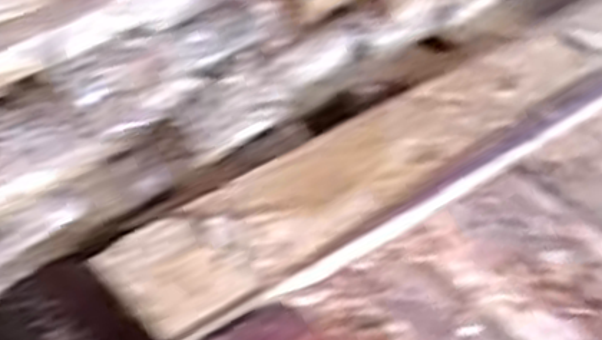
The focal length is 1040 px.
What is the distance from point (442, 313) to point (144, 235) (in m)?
0.162

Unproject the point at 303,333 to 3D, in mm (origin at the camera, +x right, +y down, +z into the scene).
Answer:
(1, 80, 510)

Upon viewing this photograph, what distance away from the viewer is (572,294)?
57.1 centimetres

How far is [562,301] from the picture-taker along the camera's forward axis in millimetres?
567

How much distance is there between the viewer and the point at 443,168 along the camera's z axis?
1.969ft

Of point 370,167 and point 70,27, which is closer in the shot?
point 70,27

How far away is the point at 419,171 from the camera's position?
1.966ft

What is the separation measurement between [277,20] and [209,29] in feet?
0.180

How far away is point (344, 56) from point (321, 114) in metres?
0.039

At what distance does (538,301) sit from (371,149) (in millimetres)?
133

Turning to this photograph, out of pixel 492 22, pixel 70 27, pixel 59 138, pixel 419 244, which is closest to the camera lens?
pixel 70 27

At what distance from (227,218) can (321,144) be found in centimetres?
10.8

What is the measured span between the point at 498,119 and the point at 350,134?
9.0cm

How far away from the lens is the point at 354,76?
2.204ft

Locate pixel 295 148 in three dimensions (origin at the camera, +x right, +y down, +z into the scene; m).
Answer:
(-0.003, -0.013, 0.649)

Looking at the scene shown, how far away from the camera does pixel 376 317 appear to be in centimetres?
54.3

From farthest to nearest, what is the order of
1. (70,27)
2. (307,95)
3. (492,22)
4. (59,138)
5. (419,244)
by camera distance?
(492,22)
(307,95)
(419,244)
(59,138)
(70,27)

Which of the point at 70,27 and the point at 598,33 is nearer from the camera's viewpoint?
the point at 70,27

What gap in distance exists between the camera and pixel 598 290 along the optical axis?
57.4 cm

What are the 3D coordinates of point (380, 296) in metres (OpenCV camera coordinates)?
(0.042, 0.067, 0.554)

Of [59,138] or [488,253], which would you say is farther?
[488,253]

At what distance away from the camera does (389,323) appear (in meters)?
0.541

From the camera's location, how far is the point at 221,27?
60.0 centimetres
